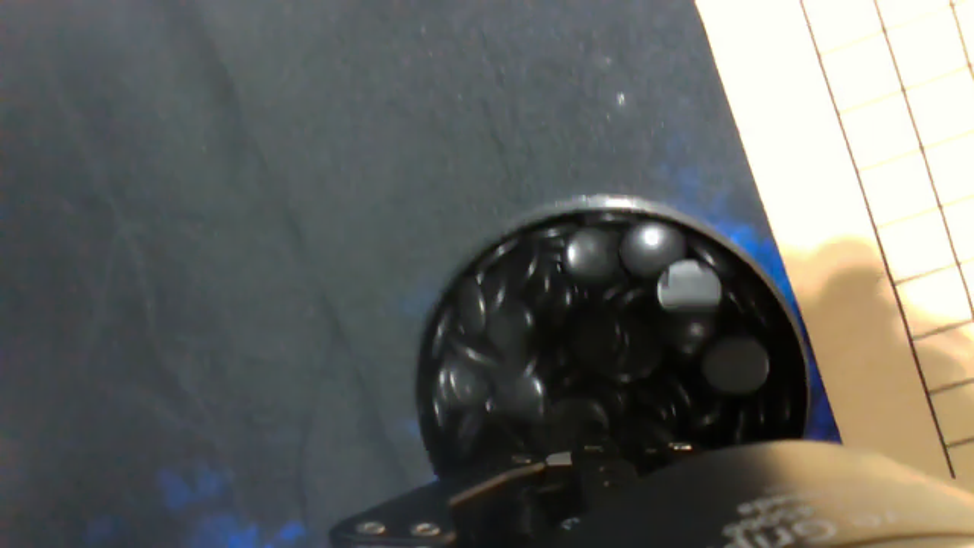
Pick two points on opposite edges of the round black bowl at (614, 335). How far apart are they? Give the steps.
Real span ≈ 12.2 cm
Edges: (424, 338), (798, 330)
Span in the image = √((798 - 424)² + (338 - 330)²) = 374 px
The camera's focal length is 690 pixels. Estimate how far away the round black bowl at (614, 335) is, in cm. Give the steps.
Distance from the camera = focal length · real span / span in the image = 690 · 12.2 / 374 = 22.5 cm
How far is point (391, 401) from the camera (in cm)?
29.1
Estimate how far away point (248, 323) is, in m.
0.295
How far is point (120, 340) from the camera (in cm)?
30.3
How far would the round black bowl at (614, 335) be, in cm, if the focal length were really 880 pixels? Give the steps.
Distance from the camera = focal length · real span / span in the image = 880 · 12.2 / 374 = 28.7 cm
